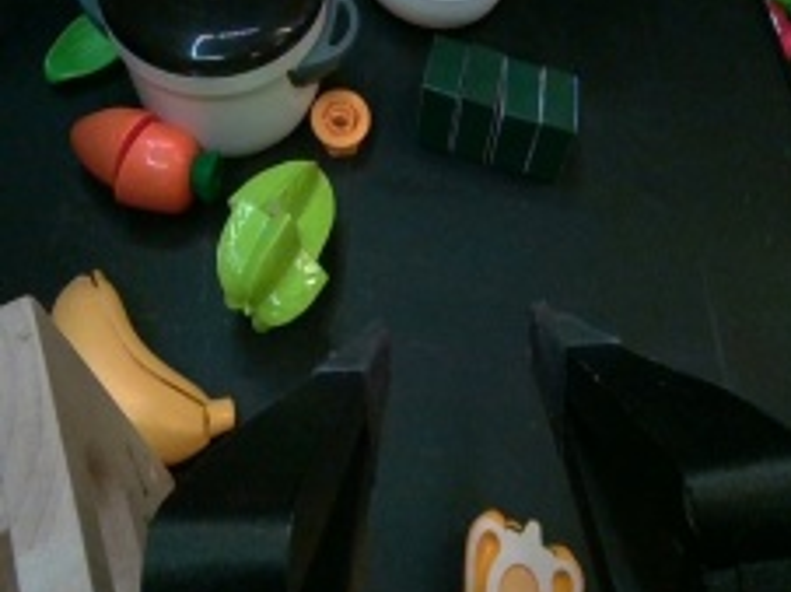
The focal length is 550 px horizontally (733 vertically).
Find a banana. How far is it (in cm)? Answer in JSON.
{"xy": [134, 380], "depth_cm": 23.9}
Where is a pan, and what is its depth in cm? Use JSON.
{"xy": [211, 19], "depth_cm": 27.5}
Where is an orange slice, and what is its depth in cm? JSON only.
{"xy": [344, 124], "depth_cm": 34.0}
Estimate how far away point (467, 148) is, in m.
0.345
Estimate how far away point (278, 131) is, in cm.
32.2
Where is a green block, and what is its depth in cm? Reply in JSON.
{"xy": [502, 106], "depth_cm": 32.2}
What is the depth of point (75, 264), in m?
0.291
